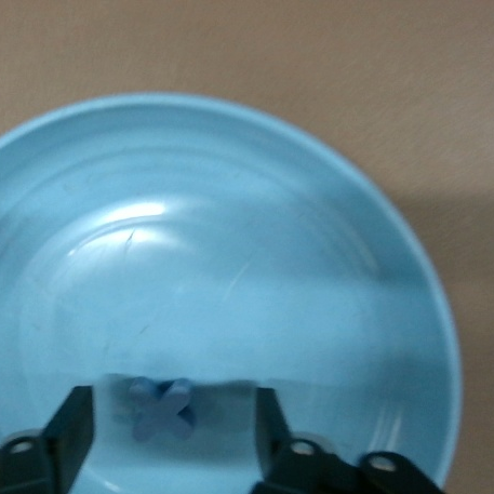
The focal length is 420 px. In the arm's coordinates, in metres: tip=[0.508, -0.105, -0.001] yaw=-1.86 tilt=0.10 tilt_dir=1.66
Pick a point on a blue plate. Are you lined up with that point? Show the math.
Blue plate: pixel (160, 237)
Spot straight below the gripper: (172, 422)
Offset right in the image ~ -0.003 m
Offset up in the image ~ 0.073 m
Image right, in the arm's axes = (cos(yaw), sin(yaw)) = (cos(-1.86), sin(-1.86)) = (-0.285, -0.958)
Image up, in the arm's axes = (-sin(yaw), cos(yaw)) = (0.958, -0.285)
Move = offset right * image right + offset up * image up = -0.003 * (-0.285, -0.958) + 0.073 * (0.958, -0.285) = (0.071, -0.018) m
Goal = tip + move = (0.508, -0.105) + (0.071, -0.018) = (0.579, -0.123) m
Distance to move = sqrt(0.071**2 + (-0.018)**2) = 0.073 m
Lined up (within 0.02 m)? 0.073 >= 0.02, so no
